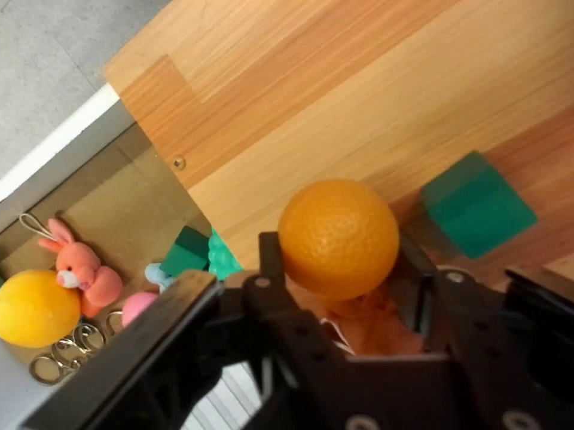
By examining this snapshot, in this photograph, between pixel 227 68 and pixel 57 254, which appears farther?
pixel 57 254

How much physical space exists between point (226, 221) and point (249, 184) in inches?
0.96

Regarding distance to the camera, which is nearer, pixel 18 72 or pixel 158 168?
pixel 158 168

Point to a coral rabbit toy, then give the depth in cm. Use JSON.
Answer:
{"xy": [86, 269], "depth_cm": 34.6}

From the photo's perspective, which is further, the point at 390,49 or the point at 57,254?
the point at 57,254

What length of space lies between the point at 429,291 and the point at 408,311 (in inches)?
0.62

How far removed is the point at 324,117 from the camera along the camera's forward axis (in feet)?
0.65

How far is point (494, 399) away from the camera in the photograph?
0.07 m

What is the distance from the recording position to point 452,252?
0.20m

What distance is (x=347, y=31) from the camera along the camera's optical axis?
185mm

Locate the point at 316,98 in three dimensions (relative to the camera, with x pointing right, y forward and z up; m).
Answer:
(0.013, 0.197, 0.052)

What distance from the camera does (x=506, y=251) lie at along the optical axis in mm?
201

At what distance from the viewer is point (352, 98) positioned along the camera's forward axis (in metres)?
0.19

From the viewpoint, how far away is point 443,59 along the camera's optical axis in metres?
0.18

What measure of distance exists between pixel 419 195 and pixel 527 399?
0.13m

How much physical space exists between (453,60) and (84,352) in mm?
397

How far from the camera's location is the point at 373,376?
0.09 m

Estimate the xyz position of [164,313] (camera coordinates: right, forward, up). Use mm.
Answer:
(-30, 107, -24)

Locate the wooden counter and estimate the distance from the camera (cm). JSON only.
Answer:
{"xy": [256, 120], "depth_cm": 20.6}
